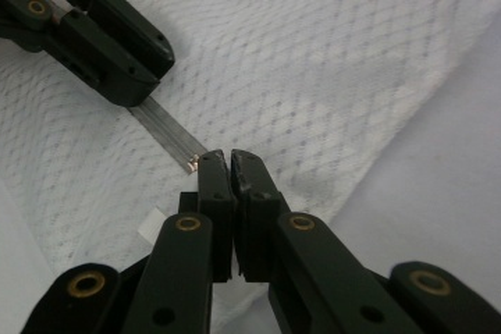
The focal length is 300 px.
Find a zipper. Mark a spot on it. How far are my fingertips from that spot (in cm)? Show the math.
Where the fingertips would meet: pixel (233, 184), depth ≈ 11.2 cm
Zipper: pixel (178, 142), depth ≈ 12.7 cm
Forward = object depth - fingertip depth = 12.7 - 11.2 = 1.5 cm
Right of the fingertips ≈ -2.2 cm
Down from the fingertips ≈ -1.7 cm
Total distance = √(forward² + right² + down²) = √(1.5² + (-2.2)² + (-1.7)²) = 3.2 cm
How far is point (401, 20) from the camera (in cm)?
11.5
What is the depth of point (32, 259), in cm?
13.4
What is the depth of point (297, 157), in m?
0.108
